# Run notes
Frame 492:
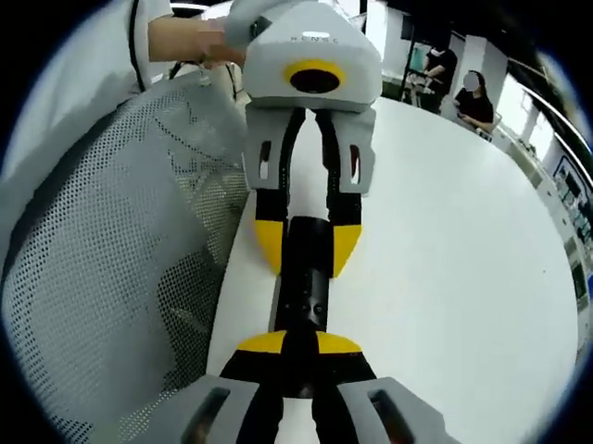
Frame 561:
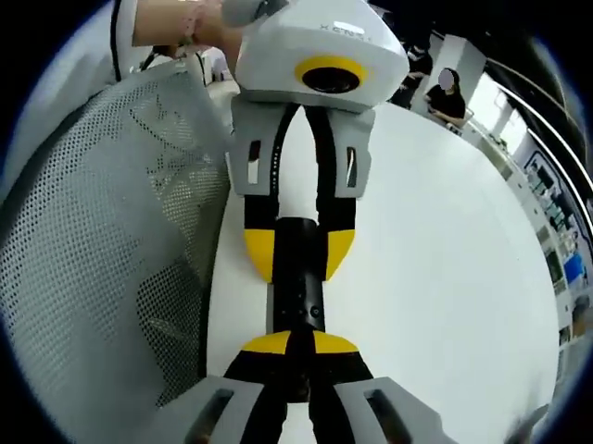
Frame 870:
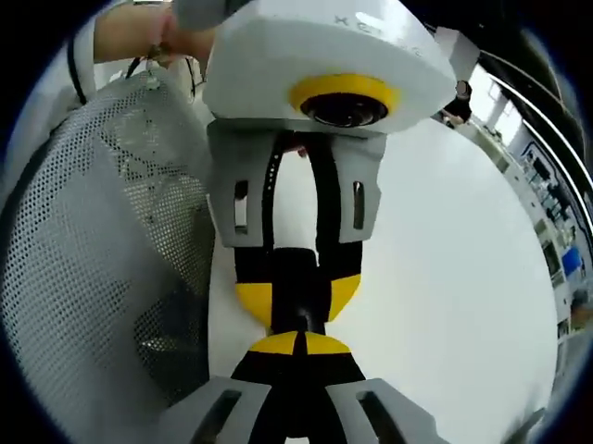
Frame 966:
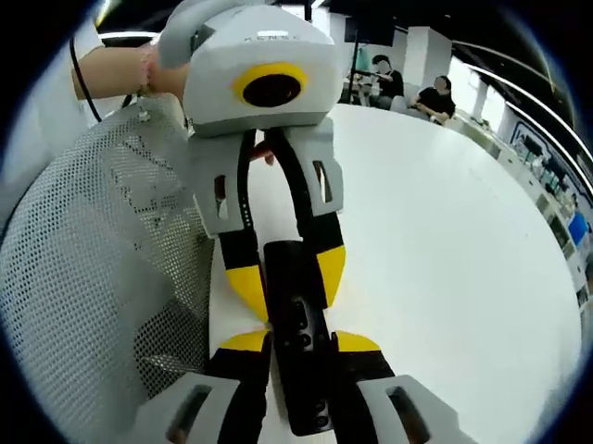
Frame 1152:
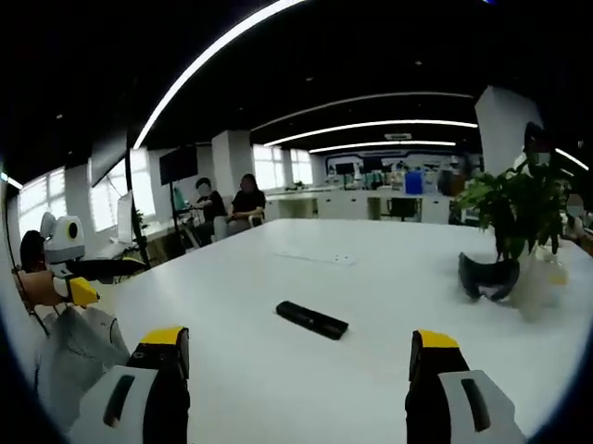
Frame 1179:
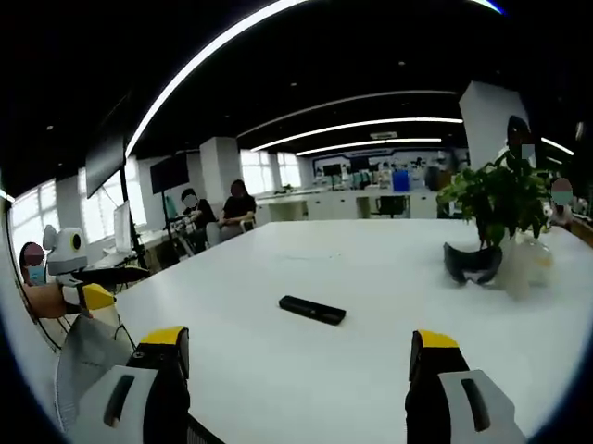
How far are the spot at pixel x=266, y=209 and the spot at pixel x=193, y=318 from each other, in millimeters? Approximately 2830 millimeters
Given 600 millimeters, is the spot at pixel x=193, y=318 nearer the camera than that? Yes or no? Yes
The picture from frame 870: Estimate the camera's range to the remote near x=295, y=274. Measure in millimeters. Approximately 150 millimeters
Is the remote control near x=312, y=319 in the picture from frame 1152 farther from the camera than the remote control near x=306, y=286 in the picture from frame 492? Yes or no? Yes
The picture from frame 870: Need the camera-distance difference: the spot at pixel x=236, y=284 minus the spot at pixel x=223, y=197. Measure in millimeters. Approximately 22 millimeters
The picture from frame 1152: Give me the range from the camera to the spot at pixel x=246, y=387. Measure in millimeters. Approximately 208 millimeters
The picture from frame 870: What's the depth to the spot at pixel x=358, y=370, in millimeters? Approximately 63 millimeters
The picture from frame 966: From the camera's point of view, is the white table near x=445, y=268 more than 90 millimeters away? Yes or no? Yes
